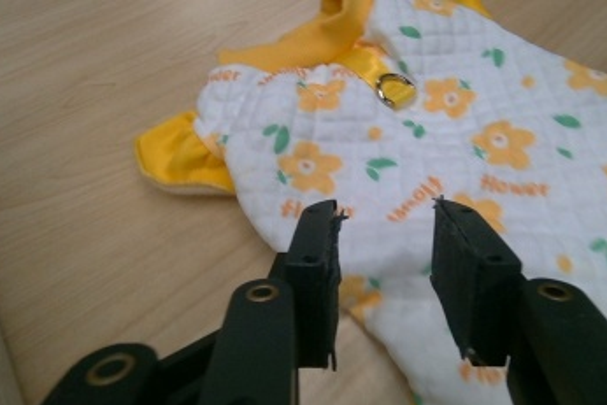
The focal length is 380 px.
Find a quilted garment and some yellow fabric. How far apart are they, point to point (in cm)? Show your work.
Quilted garment: at (523, 137), depth ≈ 18.4 cm
Yellow fabric: at (178, 162), depth ≈ 18.4 cm
Offset across the image ≈ 16.8 cm
Depth offset = 18.4 - 18.4 = 0.0 cm
Total distance = √(offset across the image² + depth offset²) = √(16.8² + 0.0²) = 16.8 cm
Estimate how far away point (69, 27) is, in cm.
27.2
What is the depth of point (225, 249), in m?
0.172
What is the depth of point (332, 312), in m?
0.082
